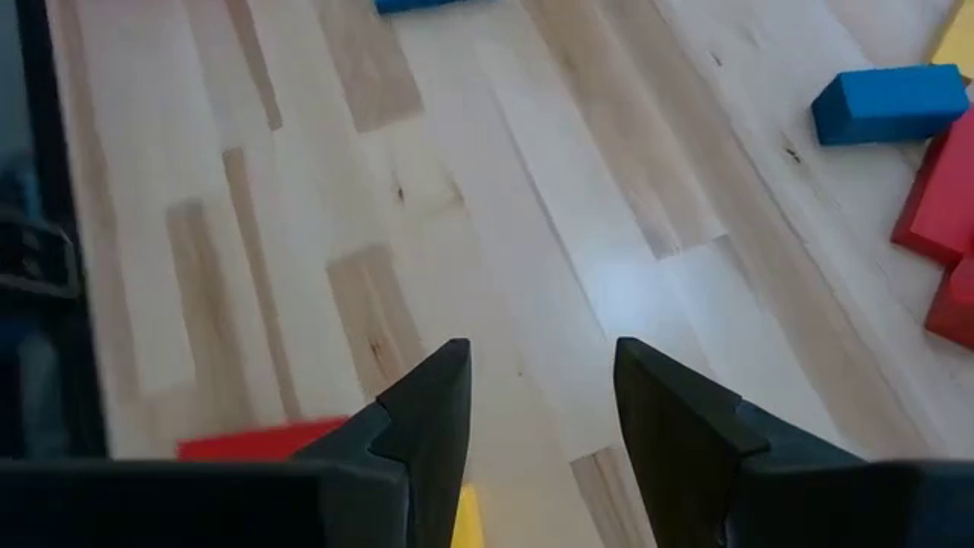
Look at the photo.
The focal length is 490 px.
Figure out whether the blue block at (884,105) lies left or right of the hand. right
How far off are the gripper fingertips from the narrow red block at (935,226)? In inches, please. approximately 10.4 in
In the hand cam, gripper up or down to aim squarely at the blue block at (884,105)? up
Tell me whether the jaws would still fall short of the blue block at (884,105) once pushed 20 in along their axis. nope
